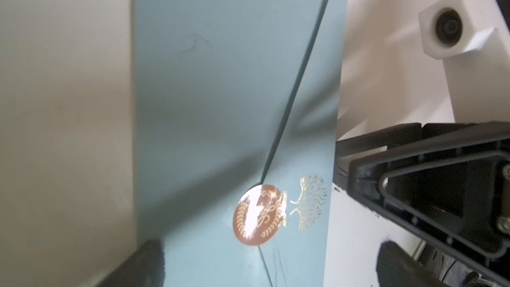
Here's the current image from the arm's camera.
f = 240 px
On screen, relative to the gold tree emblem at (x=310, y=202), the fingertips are lower.
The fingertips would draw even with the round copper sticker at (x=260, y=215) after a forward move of 28 mm.
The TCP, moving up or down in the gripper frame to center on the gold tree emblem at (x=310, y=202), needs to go 25 mm down.
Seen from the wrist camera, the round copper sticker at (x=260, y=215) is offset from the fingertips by 6 mm left.
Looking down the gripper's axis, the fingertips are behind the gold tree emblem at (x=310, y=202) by 50 mm.
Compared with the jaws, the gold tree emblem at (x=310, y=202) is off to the right.
